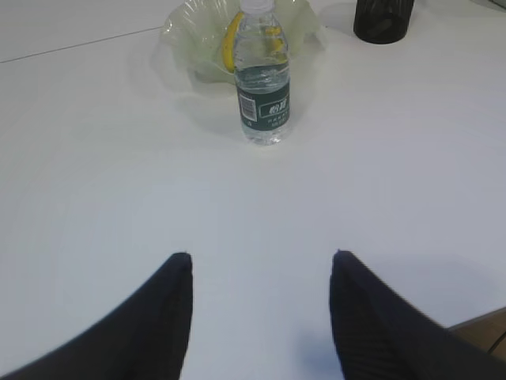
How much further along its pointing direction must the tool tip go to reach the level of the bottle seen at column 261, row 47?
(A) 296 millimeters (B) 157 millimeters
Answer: A
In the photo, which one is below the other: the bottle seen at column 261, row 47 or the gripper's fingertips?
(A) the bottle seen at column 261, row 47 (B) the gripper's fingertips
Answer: B
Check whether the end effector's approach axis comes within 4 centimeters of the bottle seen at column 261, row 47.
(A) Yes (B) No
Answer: B
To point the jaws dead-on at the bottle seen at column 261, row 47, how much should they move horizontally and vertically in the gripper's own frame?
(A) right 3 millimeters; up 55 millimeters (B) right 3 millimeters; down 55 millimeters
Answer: A
